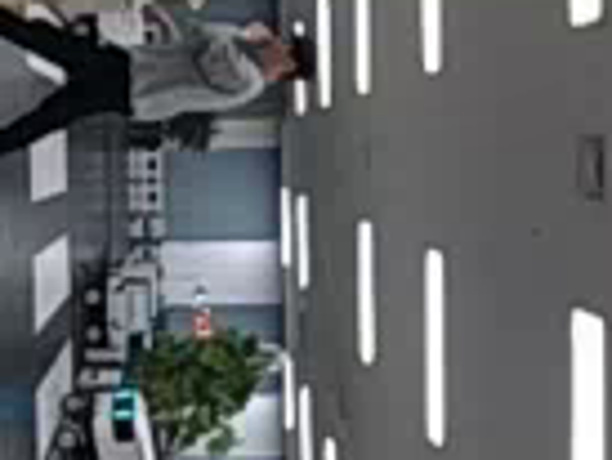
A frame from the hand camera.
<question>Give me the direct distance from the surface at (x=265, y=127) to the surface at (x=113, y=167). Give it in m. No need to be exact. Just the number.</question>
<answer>1.5</answer>
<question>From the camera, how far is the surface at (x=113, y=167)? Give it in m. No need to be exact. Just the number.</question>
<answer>9.1</answer>
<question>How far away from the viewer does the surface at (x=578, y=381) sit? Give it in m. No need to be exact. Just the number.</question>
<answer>4.3</answer>
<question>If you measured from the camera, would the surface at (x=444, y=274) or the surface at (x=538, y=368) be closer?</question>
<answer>surface at (x=538, y=368)</answer>
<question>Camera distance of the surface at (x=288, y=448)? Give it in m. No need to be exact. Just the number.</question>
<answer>9.1</answer>
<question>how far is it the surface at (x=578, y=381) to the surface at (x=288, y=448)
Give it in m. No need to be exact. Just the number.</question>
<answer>5.1</answer>
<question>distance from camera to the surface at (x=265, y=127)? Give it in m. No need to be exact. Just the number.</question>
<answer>9.3</answer>
